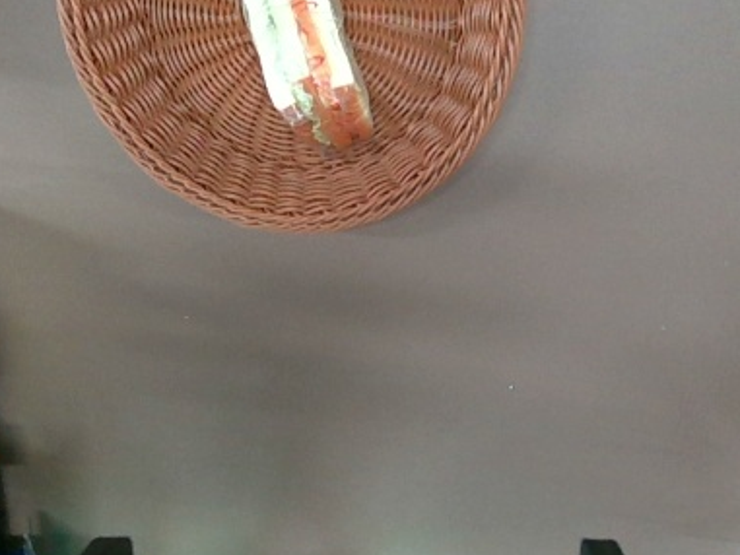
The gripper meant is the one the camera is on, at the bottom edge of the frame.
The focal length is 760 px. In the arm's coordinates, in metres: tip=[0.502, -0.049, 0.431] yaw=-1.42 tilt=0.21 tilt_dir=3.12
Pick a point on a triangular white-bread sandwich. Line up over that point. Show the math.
Triangular white-bread sandwich: at (294, 18)
Going straight down, the gripper lands at: (416, 181)
Error right in the picture ≈ -0.068 m
Error up in the picture ≈ 0.105 m
Picture right, in the arm's axes = (cos(yaw), sin(yaw)) = (cos(-1.42), sin(-1.42)) = (0.150, -0.989)
Picture up, in the arm's axes = (-sin(yaw), cos(yaw)) = (0.989, 0.150)
Move = error right × picture right + error up × picture up = -0.068 × (0.150, -0.989) + 0.105 × (0.989, 0.150) = (0.094, 0.083) m
New position = tip + move = (0.502, -0.049) + (0.094, 0.083) = (0.596, 0.034) m
Length of the move = √(0.094² + 0.083²) = 0.125 m
Lined up before the move (within 0.02 m)? 0.125 ≥ 0.02, so no
